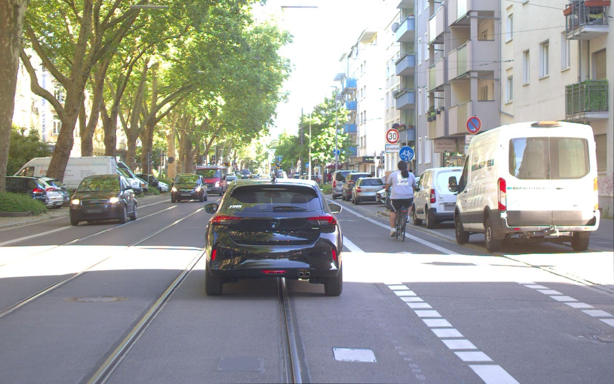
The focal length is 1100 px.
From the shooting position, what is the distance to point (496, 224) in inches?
877

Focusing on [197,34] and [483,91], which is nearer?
[483,91]

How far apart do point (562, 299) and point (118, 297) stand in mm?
5510

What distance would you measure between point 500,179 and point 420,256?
5875mm

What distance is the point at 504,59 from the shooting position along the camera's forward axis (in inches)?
2011

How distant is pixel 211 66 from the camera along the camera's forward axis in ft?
242

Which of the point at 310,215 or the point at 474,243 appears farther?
the point at 474,243

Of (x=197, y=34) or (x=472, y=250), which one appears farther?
(x=197, y=34)

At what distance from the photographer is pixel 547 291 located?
14606 millimetres

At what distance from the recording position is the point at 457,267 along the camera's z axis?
59.9 ft

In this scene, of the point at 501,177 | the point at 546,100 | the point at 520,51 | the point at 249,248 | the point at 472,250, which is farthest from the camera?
the point at 520,51

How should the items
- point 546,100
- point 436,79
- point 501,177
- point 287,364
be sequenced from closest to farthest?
1. point 287,364
2. point 501,177
3. point 546,100
4. point 436,79

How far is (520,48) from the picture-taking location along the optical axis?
49171 mm

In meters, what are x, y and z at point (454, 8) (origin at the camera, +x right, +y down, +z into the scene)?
(8.00, -9.52, 58.56)

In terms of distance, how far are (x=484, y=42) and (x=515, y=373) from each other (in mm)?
43661

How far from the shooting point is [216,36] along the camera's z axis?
231 feet

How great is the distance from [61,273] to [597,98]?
22.8 m

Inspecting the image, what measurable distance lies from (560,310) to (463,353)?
10.9ft

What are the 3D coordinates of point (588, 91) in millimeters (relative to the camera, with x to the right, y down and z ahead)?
(9211, -3124, 35635)

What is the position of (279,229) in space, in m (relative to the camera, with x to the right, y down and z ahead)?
(-0.29, 0.48, 12.74)

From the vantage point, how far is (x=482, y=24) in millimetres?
51026

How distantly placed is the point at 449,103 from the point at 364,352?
195ft

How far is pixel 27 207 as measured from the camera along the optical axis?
4022 cm
